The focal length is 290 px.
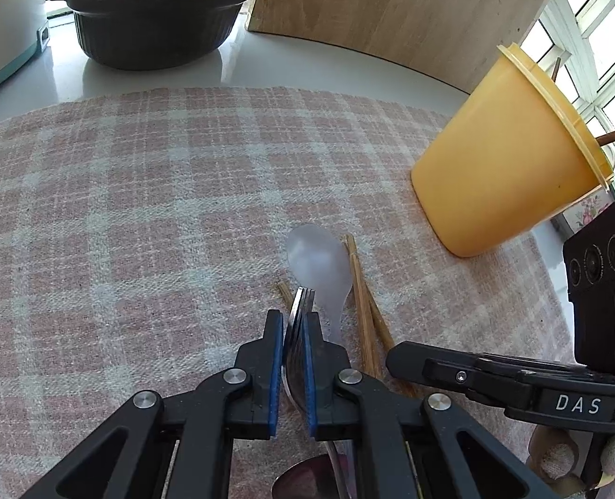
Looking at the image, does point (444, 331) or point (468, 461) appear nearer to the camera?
point (468, 461)

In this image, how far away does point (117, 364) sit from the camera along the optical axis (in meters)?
0.098

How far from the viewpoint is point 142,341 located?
4.21 inches

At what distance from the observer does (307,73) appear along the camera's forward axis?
0.249 meters

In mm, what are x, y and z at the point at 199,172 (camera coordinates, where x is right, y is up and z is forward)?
(-61, 44, 153)

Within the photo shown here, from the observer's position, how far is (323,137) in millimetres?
207

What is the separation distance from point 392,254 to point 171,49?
224mm

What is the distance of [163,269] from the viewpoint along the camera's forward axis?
12.4cm

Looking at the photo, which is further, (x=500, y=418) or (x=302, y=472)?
(x=500, y=418)

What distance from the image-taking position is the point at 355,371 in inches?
3.16

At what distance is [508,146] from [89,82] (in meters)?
0.299

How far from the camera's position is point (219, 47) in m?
0.223

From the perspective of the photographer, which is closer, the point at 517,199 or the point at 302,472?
the point at 302,472

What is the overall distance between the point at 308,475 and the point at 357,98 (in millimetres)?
298

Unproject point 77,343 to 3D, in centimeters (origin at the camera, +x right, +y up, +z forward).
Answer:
(-10.0, -4.2, 9.3)

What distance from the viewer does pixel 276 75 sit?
0.228 m

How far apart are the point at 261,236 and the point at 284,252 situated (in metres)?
0.015

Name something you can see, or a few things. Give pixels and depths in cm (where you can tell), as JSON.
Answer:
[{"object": "cup", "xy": [500, 161], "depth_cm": 14.2}, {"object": "fork", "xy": [299, 326]}, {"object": "cloth", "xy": [101, 231], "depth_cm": 11.7}]
